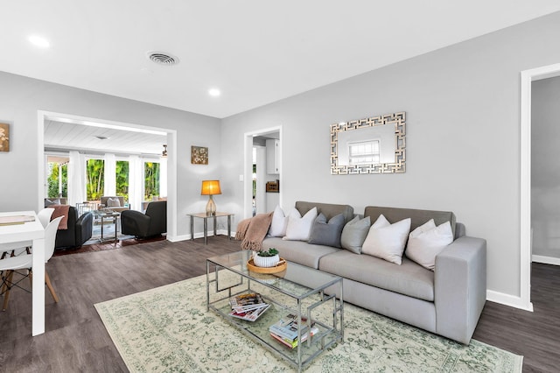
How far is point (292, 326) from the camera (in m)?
1.861
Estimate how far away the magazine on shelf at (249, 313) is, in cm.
210.2
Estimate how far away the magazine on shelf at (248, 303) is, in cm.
223.6
